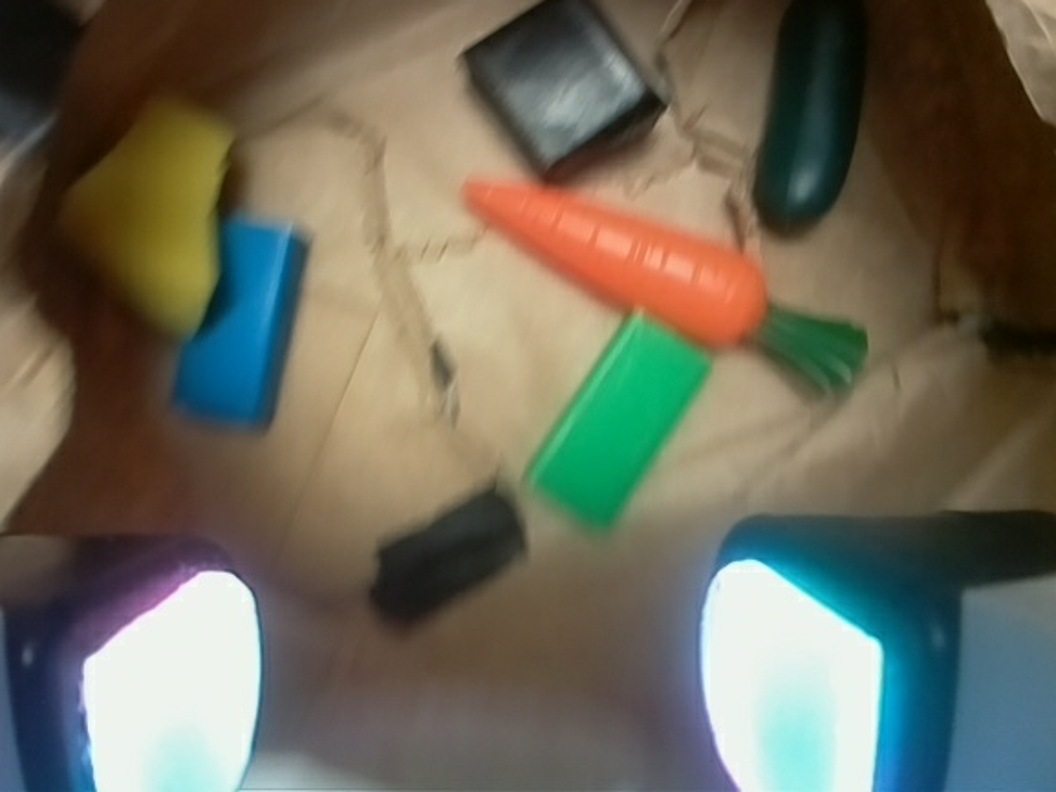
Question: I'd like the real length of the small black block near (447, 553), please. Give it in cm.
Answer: 5.8 cm.

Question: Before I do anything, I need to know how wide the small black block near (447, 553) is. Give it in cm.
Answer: 2.6 cm.

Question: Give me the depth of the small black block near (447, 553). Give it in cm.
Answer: 19.9 cm.

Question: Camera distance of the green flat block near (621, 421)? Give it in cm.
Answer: 18.8 cm.

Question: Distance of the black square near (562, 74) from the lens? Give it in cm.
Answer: 18.1 cm.

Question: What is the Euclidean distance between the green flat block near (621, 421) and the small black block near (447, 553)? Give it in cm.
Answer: 7.1 cm.

